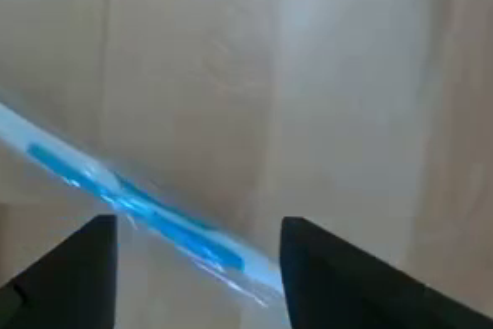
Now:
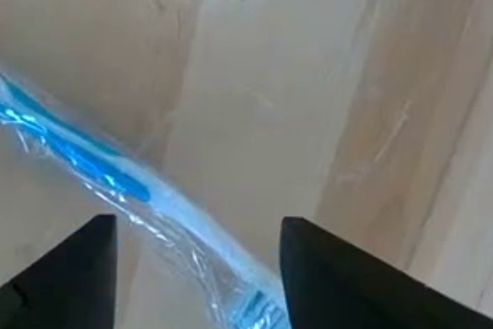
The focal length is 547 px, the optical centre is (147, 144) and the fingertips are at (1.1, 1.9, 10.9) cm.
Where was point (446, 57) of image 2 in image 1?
out of view
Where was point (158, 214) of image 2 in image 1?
[253, 280]
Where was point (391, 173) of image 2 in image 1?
[476, 236]
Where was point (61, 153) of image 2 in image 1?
[165, 232]
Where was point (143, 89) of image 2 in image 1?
[230, 171]
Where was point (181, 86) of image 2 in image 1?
[264, 166]
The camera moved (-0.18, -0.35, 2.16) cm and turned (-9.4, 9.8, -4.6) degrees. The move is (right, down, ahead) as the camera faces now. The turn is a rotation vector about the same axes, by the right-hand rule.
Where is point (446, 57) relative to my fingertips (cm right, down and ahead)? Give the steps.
In image 1: out of view, so can't triangulate
Depth by eye ≈ 13.6 cm
Right of the camera = (x - centre x) × depth / focal length = (446 - 147) × 13.6 / 547 = 7.4 cm
Down from the camera = (y - centre y) × depth / focal length = (57 - 144) × 13.6 / 547 = -2.2 cm
From the fingertips = (right, down, depth) - fingertips = (7.4, -2.2, 13.6) - (1.1, 1.9, 10.9) = (6.3, -4.1, 2.7) cm
Between the fingers? no
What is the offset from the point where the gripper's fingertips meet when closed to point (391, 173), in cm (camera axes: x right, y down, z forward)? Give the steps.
In image 1: (476, 236)
Lens distortion: small
With the camera's turn undone = (476, 236) rotated by (9.4, -9.8, 4.6) degrees = (351, 162)
Disparity in x = 351 - 391 = -40 px
Pixels from centre = 351 - 147 = 204 px
Depth = (focal length × move right - pixels from centre × move ahead) / disparity = (547 × (-0.18) - 204 × 2.16) / (-40) = (-98.46 - 440.64) / (-40) = -539.1 / (-40) = 13.5 cm
Right of the camera = (x - centre x) × depth / focal length = (391 - 147) × 13.5 / 547 = 6.0 cm
Down from the camera = (y - centre y) × depth / focal length = (173 - 144) × 13.5 / 547 = 0.7 cm
From the fingertips = (right, down, depth) - fingertips = (6.0, 0.7, 13.5) - (1.1, 1.9, 10.9) = (4.9, -1.2, 2.6) cm
Between the fingers? no
